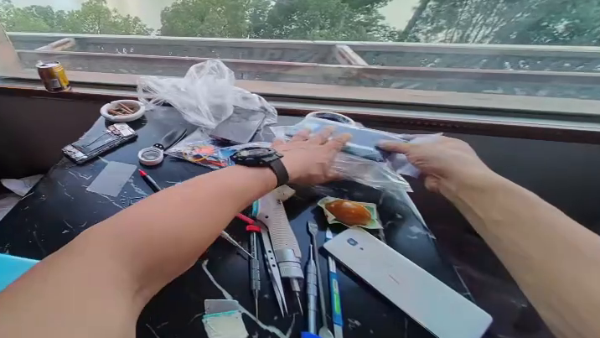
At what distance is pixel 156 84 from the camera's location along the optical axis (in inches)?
19.11

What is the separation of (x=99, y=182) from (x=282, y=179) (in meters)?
0.283

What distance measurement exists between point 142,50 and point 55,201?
0.934m

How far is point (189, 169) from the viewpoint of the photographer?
45.1cm

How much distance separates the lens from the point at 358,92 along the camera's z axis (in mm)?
849

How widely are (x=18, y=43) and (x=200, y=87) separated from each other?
3.321 feet

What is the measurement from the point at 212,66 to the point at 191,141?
0.205 m

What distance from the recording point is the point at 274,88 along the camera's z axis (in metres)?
0.751

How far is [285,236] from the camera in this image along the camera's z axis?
1.237 feet

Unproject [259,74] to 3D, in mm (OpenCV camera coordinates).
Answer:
(-90, -351, 753)

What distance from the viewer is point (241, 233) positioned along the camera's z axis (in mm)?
382

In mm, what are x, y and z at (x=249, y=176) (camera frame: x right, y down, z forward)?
(-44, 12, 272)

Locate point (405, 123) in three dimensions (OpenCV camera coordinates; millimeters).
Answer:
(211, -138, 737)

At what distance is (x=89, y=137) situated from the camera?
39.8cm

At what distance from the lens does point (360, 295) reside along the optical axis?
0.388m

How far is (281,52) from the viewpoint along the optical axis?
1023 mm
